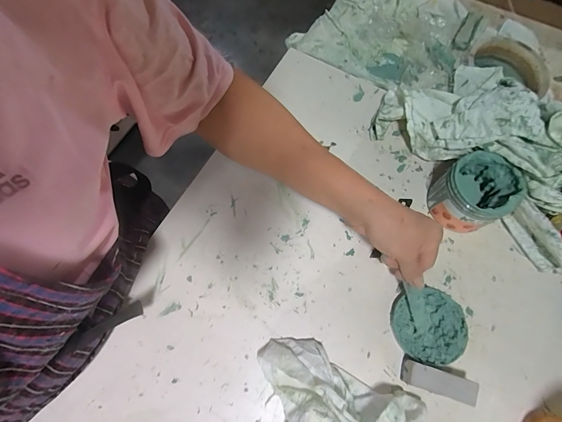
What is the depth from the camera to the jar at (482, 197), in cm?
38.8
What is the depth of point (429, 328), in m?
0.351
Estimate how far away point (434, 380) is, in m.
0.320
